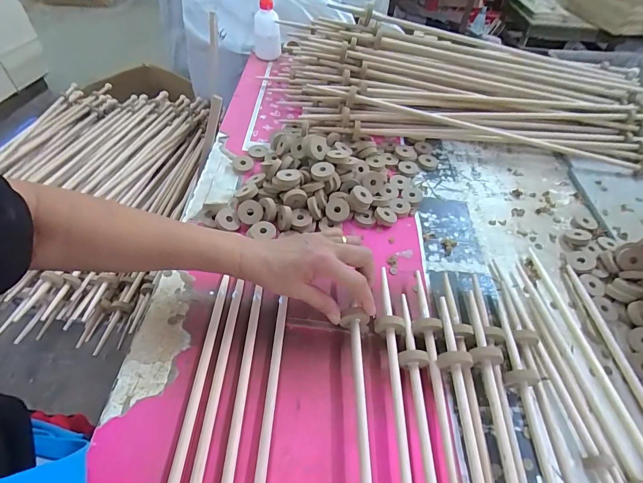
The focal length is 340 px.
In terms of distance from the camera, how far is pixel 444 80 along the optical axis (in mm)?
640

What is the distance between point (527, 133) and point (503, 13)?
1.68 metres

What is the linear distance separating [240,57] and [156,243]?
73.9 centimetres

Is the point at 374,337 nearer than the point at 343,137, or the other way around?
the point at 374,337

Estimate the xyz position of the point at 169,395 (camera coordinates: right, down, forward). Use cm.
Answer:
(-15.5, 15.8, 35.3)

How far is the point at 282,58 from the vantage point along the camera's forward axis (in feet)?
2.71

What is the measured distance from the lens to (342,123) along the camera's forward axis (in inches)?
24.28

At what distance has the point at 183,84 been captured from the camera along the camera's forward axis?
137.5 cm

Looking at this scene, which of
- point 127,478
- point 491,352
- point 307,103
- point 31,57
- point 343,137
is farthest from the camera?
point 31,57

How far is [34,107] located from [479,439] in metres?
2.17

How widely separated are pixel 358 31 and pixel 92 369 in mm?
1110

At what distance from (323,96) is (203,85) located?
49.7 cm

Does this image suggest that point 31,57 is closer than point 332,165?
No

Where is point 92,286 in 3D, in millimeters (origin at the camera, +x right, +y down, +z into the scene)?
(-416, 81, 626)

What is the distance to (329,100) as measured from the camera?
0.63 meters

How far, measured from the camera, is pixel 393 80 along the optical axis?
638 millimetres

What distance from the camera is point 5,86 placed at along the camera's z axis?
1.55 m

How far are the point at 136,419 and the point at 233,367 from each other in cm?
10.1

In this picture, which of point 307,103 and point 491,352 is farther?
point 307,103

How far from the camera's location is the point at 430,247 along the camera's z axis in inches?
19.96

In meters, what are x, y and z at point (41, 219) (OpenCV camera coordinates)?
(-0.248, -0.020, 0.305)

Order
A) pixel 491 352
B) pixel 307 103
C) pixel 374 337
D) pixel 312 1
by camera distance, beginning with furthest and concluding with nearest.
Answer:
pixel 312 1 > pixel 307 103 > pixel 374 337 > pixel 491 352

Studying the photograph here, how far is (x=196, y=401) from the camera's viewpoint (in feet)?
1.16
